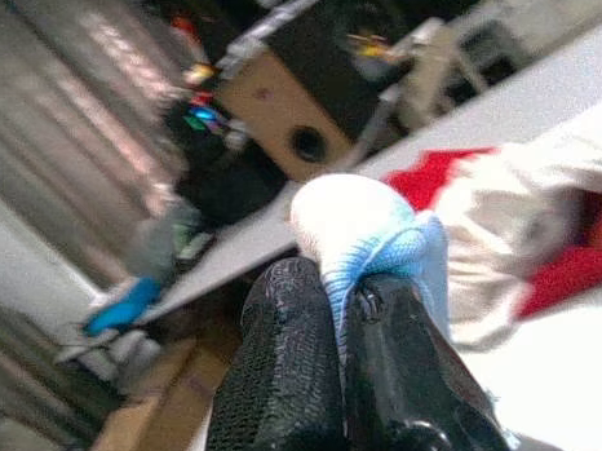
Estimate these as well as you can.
[request] Verify: the spot at (589, 272) has smaller depth from the camera than the spot at (367, 213).
[reply] No.
[request] What distance is the spot at (261, 388) from the camera at?
[reply] Close to 0.063 m.
[request] What's the camera's distance to the spot at (591, 398)?
[reply] Roughly 0.357 m.
